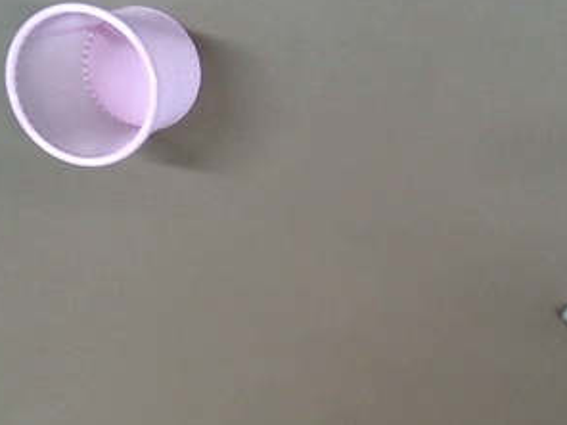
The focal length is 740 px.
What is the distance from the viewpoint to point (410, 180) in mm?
506

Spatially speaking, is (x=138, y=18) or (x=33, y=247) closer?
(x=138, y=18)

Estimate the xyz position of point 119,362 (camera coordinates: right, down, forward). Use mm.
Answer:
(-130, 120, 590)

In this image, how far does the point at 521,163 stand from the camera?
48.9 centimetres

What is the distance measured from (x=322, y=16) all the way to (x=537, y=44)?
0.447ft

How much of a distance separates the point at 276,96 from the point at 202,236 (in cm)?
11.6

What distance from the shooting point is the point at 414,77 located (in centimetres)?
48.6

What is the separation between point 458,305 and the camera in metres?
0.524

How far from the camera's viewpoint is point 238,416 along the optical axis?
1.919ft

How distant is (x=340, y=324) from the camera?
0.546 meters

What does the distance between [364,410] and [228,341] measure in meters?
0.118

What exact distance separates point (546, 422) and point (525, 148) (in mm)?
209

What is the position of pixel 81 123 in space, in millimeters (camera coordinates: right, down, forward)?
(-129, -56, 487)

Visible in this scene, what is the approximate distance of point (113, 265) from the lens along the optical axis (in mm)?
566

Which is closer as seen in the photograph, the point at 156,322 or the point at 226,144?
the point at 226,144

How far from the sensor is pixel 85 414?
61.2 cm

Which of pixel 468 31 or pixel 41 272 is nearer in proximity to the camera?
pixel 468 31
